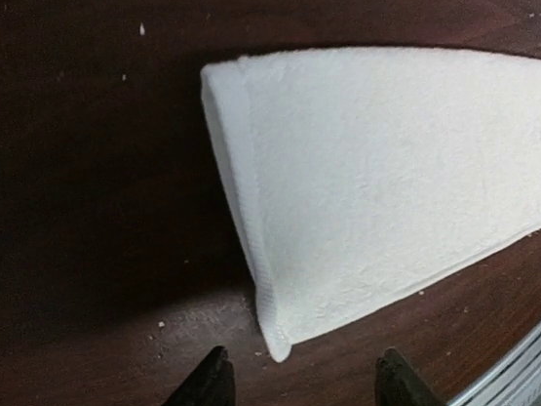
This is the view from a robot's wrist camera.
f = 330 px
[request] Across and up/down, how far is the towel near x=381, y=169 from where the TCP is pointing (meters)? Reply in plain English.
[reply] 0.037 meters right and 0.034 meters up, then it's aligned.
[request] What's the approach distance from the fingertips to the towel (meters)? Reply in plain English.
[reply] The towel: 0.084 meters.
